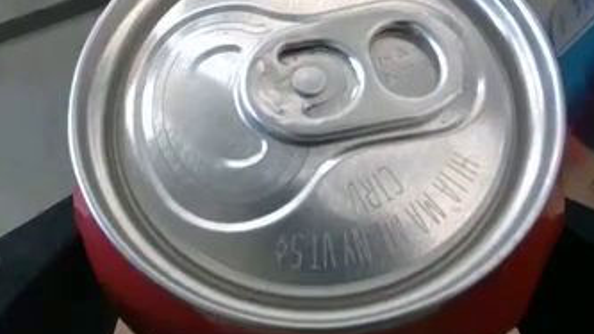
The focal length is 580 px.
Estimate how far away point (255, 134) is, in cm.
6.8
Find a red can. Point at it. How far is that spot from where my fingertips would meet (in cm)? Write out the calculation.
Where the fingertips would meet: at (326, 207), depth ≈ 10.9 cm
Red can: at (314, 206), depth ≈ 6.4 cm
Ahead = object depth - fingertip depth = 6.4 - 10.9 = -4.5 cm
Right of the fingertips ≈ -0.6 cm
Down from the fingertips ≈ -0.8 cm
Distance = sqrt(ahead^2 + right^2 + down^2) = sqrt((-4.5)^2 + (-0.6)^2 + (-0.8)^2) = 4.6 cm
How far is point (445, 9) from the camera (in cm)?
7.5
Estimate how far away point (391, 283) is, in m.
0.06
